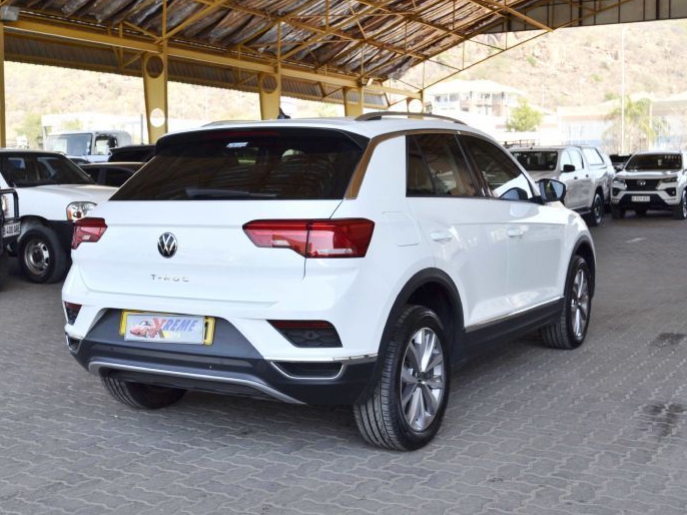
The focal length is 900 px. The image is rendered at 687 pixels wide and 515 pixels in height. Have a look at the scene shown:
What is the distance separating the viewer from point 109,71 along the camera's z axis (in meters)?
27.9

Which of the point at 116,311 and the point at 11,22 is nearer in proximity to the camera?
the point at 116,311

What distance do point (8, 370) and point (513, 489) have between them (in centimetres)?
422

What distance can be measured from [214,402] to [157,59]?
22.7m

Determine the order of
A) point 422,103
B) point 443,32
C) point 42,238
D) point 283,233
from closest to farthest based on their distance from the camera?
point 283,233, point 42,238, point 443,32, point 422,103

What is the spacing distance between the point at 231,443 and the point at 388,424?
93cm

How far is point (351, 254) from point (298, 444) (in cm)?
127

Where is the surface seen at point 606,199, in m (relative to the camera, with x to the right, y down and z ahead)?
(6.23, -1.36, 21.41)

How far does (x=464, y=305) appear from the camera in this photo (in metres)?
5.11

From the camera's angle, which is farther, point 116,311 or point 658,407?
point 658,407

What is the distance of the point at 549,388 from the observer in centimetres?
599

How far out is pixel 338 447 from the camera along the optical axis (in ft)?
15.7

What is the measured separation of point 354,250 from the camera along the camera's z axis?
417 cm

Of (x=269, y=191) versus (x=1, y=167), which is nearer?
(x=269, y=191)

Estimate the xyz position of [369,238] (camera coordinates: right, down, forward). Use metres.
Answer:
(0.12, -0.09, 4.25)

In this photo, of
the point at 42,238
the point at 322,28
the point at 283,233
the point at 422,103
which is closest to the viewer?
the point at 283,233

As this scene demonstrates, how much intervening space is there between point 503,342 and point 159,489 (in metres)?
2.47

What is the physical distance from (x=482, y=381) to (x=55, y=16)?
20.1 meters

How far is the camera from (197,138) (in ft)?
16.0

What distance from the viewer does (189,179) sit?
4678 mm

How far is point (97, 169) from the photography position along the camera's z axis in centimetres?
1446

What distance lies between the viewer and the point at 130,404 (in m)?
5.48

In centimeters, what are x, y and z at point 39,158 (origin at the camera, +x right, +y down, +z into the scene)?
(-419, -136, 1237)
